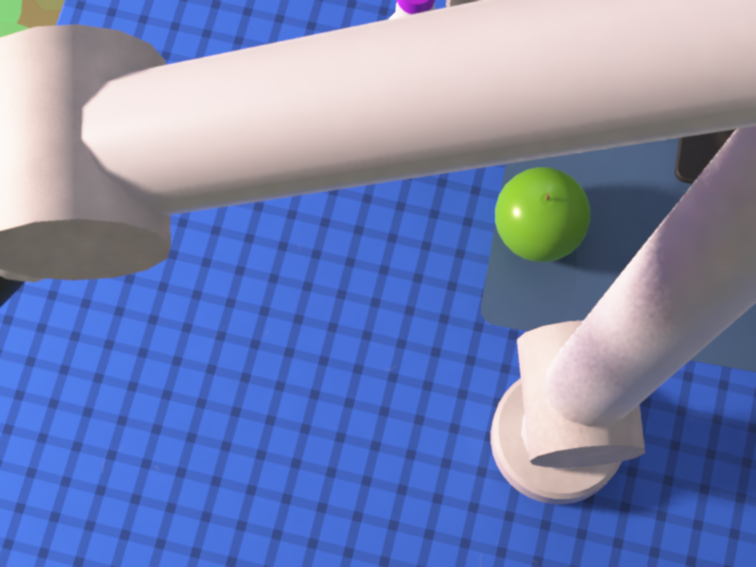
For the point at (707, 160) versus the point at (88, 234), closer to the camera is the point at (88, 234).
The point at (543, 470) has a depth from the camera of 1.2 metres.
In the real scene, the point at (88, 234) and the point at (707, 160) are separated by 0.8 metres, point to point.
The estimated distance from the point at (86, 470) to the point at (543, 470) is 0.4 metres.
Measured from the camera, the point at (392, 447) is 1.2 metres away.
